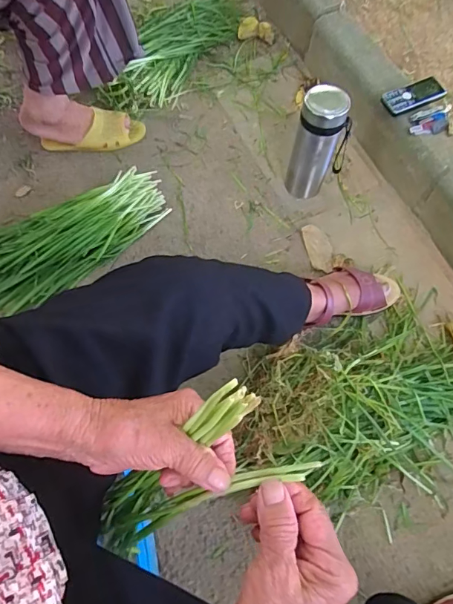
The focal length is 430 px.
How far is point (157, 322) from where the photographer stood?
42.0cm

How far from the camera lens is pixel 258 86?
44.74 inches

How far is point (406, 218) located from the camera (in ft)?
3.187

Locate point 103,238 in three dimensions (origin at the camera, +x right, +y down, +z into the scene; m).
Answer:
(-0.255, -0.132, 0.899)

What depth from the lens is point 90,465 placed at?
0.324m

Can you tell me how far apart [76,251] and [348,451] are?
0.637m

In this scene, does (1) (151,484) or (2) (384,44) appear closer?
(1) (151,484)

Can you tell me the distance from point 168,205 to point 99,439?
0.725m

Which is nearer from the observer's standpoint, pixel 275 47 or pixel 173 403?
pixel 173 403

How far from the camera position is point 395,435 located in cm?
71.2

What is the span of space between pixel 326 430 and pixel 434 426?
0.670 feet

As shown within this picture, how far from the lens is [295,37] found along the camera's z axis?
117.3cm

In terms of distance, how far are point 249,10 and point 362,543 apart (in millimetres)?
1346

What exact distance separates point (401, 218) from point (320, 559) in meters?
0.845

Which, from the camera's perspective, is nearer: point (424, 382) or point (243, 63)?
point (424, 382)

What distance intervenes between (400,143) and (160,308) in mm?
752

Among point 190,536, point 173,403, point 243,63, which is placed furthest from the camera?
point 243,63

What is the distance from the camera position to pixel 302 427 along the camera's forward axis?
2.324ft

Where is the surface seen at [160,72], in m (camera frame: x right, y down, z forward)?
(-0.169, -0.584, 1.101)

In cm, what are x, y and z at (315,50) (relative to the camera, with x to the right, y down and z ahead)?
(22.4, -63.1, 108.5)

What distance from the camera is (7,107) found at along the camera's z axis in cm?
106.9

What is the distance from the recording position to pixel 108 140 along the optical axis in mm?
1021

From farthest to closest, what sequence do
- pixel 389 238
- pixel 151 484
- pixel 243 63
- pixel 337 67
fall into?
1. pixel 243 63
2. pixel 337 67
3. pixel 389 238
4. pixel 151 484
